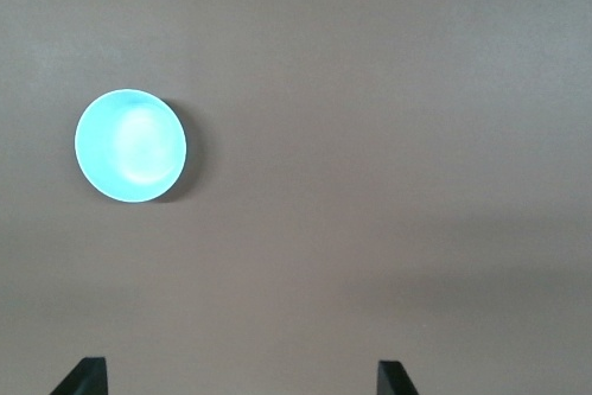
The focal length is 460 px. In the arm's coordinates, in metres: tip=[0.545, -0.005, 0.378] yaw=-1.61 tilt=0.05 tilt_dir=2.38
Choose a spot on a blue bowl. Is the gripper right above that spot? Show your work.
Blue bowl: pixel (129, 142)
Where the gripper would land: (275, 205)
Offset right in the picture ≈ -0.165 m
Offset up in the picture ≈ 0.075 m
Picture right, in the arm's axes = (cos(yaw), sin(yaw)) = (cos(-1.61), sin(-1.61)) = (-0.039, -0.999)
Picture up, in the arm's axes = (-sin(yaw), cos(yaw)) = (0.999, -0.039)
Move = offset right × picture right + offset up × picture up = -0.165 × (-0.039, -0.999) + 0.075 × (0.999, -0.039) = (0.081, 0.162) m
Target = tip + move = (0.545, -0.005) + (0.081, 0.162) = (0.626, 0.157) m
Length of the move = √(0.081² + 0.162²) = 0.181 m
Lined up (within 0.02 m)? 0.181 ≥ 0.02, so no
